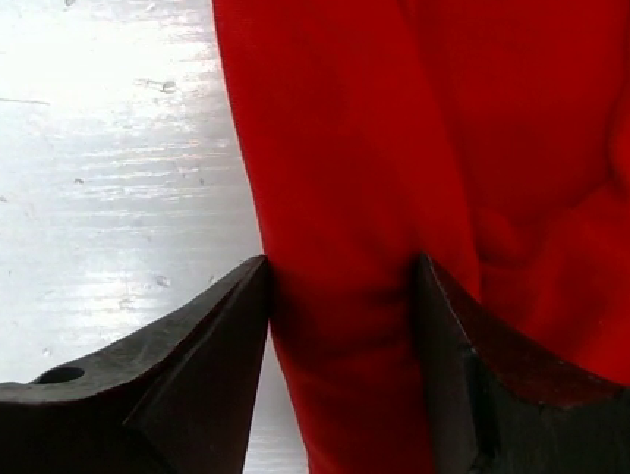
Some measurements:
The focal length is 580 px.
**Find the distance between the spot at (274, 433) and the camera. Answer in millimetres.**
Close to 177 millimetres.

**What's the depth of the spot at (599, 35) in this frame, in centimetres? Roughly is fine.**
Looks like 14 centimetres.

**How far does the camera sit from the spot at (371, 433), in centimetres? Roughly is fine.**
Its depth is about 15 centimetres.

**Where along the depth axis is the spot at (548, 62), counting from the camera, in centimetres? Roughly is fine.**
It's about 15 centimetres away.

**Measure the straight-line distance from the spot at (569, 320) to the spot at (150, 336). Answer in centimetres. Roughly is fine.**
About 11 centimetres, straight-line.

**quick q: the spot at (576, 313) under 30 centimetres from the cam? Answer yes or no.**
yes

